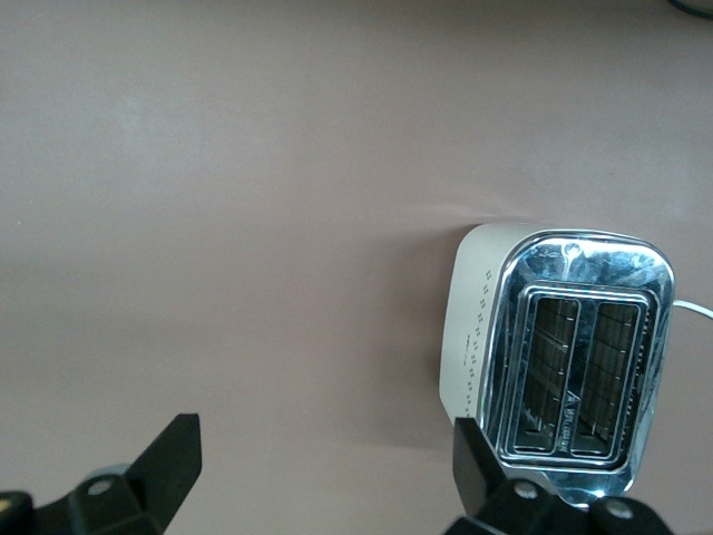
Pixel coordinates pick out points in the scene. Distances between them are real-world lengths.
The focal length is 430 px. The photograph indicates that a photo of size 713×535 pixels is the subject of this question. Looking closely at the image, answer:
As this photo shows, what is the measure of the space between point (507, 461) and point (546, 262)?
6.97 inches

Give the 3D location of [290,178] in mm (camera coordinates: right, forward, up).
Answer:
(-82, 509, 107)

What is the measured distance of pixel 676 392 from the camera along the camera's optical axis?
0.559 m

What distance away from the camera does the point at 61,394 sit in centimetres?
54.1

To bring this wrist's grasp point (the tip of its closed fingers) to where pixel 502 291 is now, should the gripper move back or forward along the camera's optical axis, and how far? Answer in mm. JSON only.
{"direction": "forward", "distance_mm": 187}

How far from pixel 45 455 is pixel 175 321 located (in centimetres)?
25.2

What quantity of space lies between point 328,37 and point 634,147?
0.385 meters

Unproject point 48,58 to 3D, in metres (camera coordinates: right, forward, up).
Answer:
(-0.353, 0.485, 0.239)

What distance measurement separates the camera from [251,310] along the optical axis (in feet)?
1.740

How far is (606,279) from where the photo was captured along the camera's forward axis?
1.145ft

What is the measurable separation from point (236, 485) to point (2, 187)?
46.5 cm

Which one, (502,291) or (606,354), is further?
(606,354)

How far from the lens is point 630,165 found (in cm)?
51.5

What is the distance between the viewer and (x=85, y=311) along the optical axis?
52.6 centimetres

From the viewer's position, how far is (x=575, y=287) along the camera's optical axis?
34.8 cm

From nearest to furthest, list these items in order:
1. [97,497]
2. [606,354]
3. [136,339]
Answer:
[97,497] → [606,354] → [136,339]

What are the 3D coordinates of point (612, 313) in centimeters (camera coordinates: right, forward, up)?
(22.7, 38.4, -4.0)

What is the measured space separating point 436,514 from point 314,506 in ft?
0.537

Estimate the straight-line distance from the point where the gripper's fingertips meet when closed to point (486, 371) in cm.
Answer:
23.4

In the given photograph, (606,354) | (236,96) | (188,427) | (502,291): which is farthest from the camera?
(236,96)

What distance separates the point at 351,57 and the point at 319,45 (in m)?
0.039

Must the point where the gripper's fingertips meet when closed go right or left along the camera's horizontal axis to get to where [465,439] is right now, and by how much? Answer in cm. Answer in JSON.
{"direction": "right", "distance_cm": 4.3}

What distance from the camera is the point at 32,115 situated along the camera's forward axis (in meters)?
0.493

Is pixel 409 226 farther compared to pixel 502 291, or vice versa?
pixel 409 226

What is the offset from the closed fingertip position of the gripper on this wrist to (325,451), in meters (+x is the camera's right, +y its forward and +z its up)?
(-0.033, 0.396, -0.178)

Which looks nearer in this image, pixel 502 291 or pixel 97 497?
pixel 97 497

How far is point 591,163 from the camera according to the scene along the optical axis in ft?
1.685
